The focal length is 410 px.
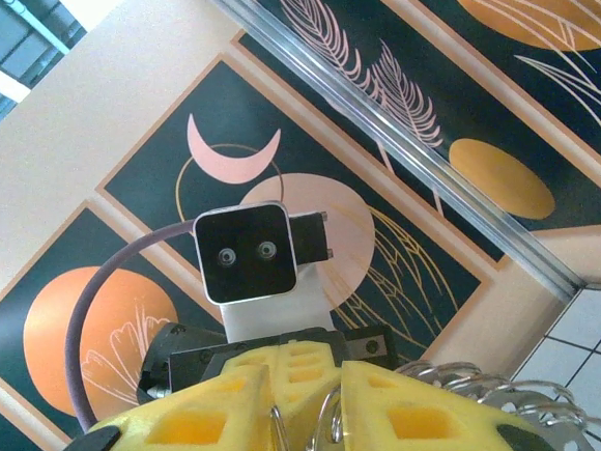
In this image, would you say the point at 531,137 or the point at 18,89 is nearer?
the point at 531,137

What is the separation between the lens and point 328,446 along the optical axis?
0.102 metres

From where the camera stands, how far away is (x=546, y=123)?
458 mm

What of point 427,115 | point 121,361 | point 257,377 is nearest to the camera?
point 257,377

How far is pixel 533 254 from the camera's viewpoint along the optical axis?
0.705m

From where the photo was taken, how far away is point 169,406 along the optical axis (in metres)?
0.070

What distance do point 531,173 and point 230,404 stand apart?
591 mm

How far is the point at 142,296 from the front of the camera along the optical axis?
69.6 centimetres

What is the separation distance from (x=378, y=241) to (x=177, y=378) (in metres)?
0.582

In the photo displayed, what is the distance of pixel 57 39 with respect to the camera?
2.549 metres

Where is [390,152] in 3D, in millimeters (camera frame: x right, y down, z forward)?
(159, -128, 729)

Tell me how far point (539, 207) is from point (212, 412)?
0.658 meters

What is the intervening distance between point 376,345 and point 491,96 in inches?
16.19

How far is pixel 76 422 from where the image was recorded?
0.675m

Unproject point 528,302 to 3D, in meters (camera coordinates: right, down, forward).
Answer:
(0.405, 0.136, 0.722)

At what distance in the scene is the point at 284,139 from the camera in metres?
0.728

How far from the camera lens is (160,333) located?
26.3cm

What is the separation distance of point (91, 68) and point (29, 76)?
242.6cm

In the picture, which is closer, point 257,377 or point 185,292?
point 257,377

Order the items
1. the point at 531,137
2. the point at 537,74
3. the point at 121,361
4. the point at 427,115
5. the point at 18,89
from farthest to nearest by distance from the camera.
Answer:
the point at 18,89, the point at 121,361, the point at 427,115, the point at 531,137, the point at 537,74

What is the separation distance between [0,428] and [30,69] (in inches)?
104.32

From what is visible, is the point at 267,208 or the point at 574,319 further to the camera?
the point at 574,319

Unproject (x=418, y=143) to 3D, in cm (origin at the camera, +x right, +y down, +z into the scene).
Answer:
(20.1, -14.0, 70.4)
